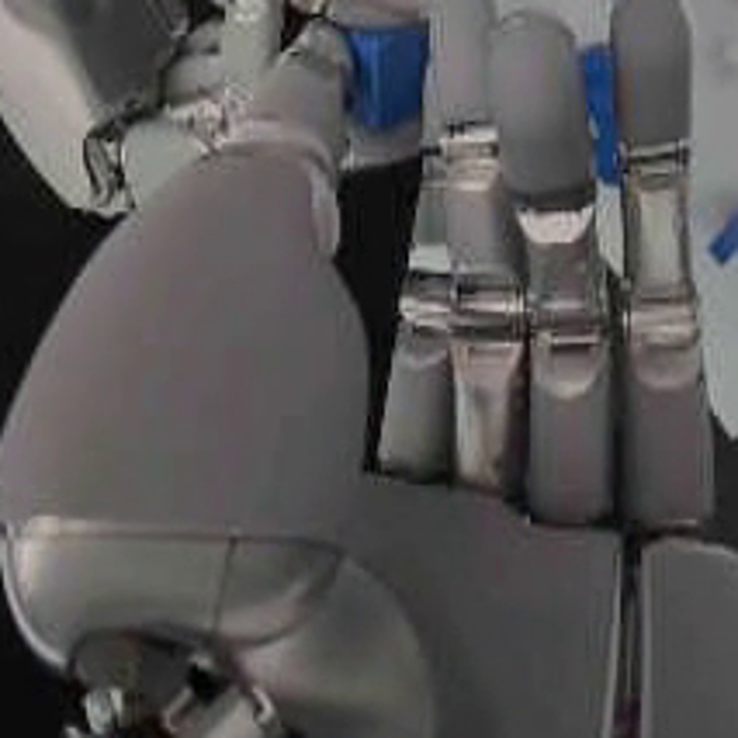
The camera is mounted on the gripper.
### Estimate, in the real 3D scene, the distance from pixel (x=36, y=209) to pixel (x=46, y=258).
Around 12.6 cm

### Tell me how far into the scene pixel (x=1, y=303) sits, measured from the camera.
Around 73.5 cm

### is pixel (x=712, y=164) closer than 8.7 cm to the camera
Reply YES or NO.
NO

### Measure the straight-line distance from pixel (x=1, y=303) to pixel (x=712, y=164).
Around 100.9 cm

